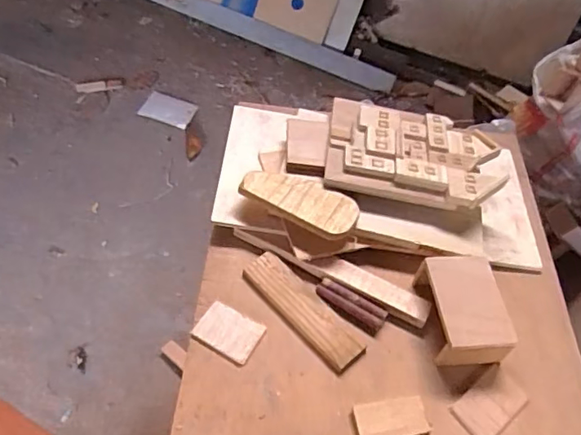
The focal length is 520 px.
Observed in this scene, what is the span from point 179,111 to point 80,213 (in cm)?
56.6

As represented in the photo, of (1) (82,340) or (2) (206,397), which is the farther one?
(1) (82,340)

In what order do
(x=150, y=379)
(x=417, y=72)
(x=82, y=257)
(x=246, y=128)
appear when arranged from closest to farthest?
1. (x=246, y=128)
2. (x=150, y=379)
3. (x=82, y=257)
4. (x=417, y=72)

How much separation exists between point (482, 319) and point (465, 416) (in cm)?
12.0

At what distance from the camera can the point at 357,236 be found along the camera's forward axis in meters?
0.752

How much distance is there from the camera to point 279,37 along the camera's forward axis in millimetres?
2288

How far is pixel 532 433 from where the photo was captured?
632 mm

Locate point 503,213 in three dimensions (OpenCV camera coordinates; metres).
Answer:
(0.345, -0.006, 0.846)

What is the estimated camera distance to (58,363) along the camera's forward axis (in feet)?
4.544

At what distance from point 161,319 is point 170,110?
2.808ft

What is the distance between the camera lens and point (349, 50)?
227.0cm

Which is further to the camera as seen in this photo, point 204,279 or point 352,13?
point 352,13

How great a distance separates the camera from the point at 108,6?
2.314m

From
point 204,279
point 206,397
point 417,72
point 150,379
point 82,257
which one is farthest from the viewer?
point 417,72

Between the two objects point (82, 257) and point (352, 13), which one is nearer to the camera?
point (82, 257)

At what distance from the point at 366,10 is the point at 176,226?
4.281 feet

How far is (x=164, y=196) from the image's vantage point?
1.746m

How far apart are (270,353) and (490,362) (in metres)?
0.287

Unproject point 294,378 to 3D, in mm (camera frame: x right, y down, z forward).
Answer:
(6, 199, 649)

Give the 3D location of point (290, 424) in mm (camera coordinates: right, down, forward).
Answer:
(0, 242, 613)

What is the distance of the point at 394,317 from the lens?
70.7 centimetres

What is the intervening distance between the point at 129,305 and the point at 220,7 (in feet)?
4.623

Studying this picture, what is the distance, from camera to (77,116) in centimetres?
191.4
